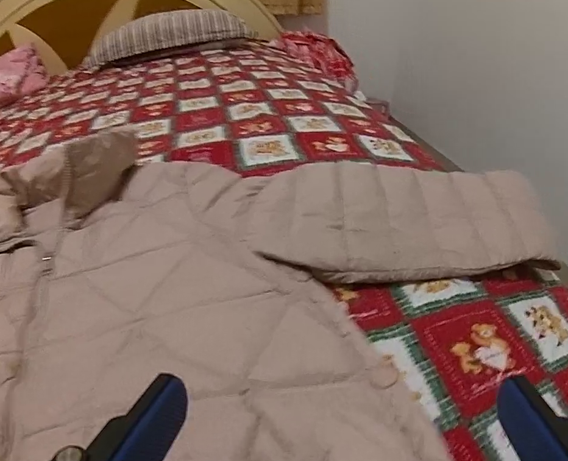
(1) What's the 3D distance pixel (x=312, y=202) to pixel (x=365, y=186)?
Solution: 60 millimetres
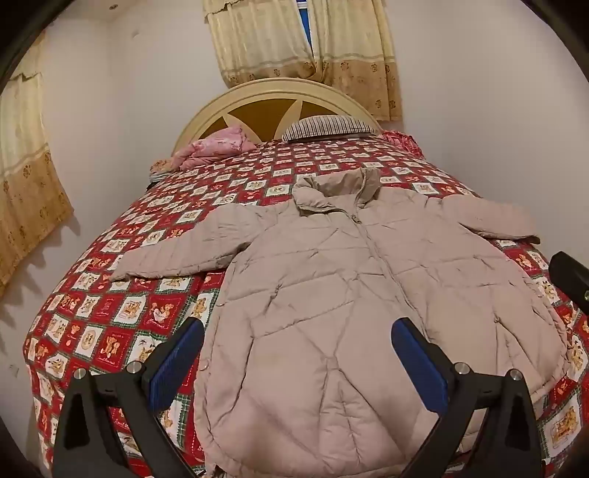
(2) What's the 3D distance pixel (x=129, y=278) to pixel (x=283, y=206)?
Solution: 405 millimetres
